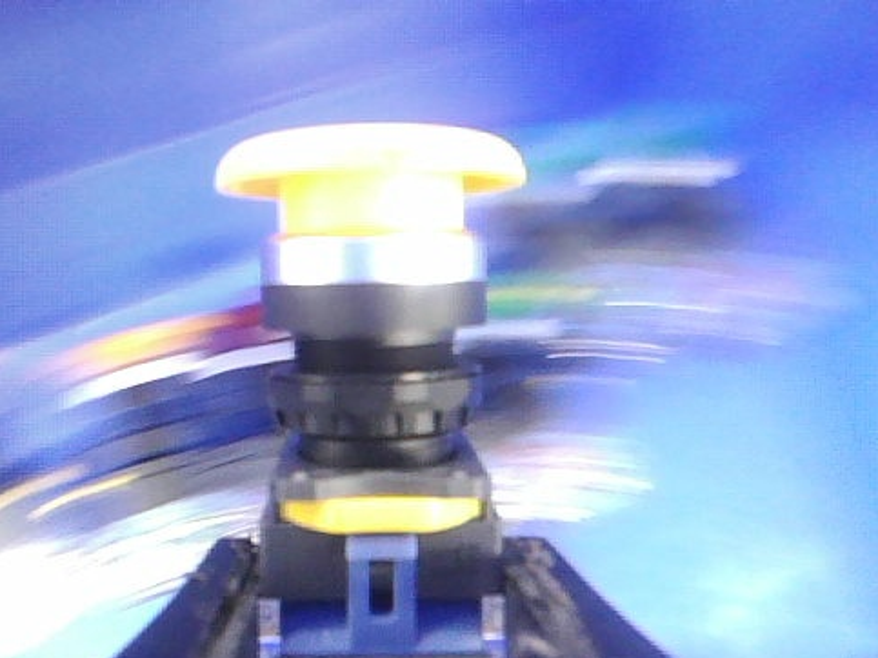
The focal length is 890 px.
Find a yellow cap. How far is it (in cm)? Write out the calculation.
Pixel: (344, 180)
Endpoints: (217, 179), (524, 179)
Apparent span = 524 − 217 = 307 px
Real span ≈ 3.9 cm
Depth = focal length × real span ÷ apparent span = 890 × 3.9 ÷ 307 = 11.3 cm
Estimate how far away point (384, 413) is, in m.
0.108
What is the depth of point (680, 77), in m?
0.300
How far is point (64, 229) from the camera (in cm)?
28.7
